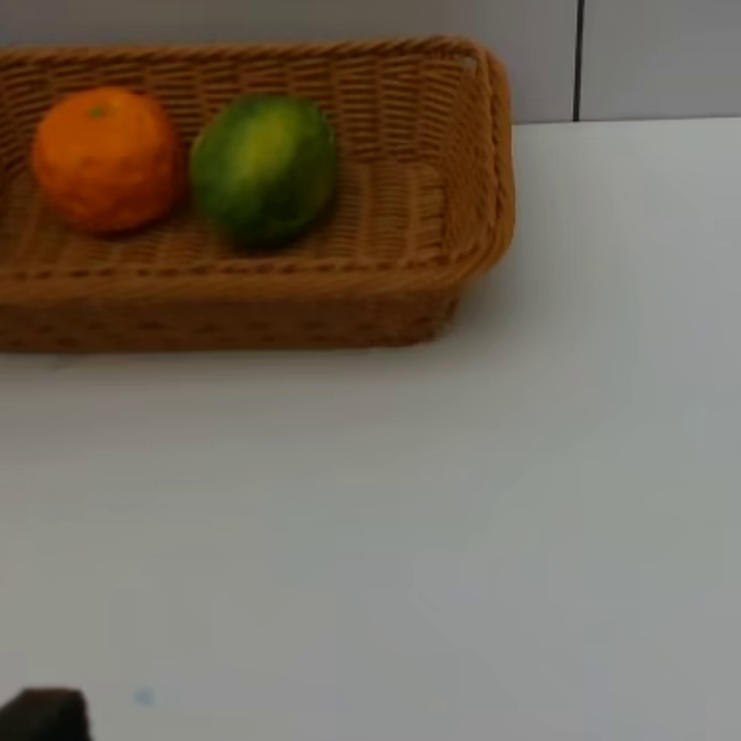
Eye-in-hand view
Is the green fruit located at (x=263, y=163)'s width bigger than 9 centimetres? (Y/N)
N

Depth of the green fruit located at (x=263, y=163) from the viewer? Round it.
56 centimetres

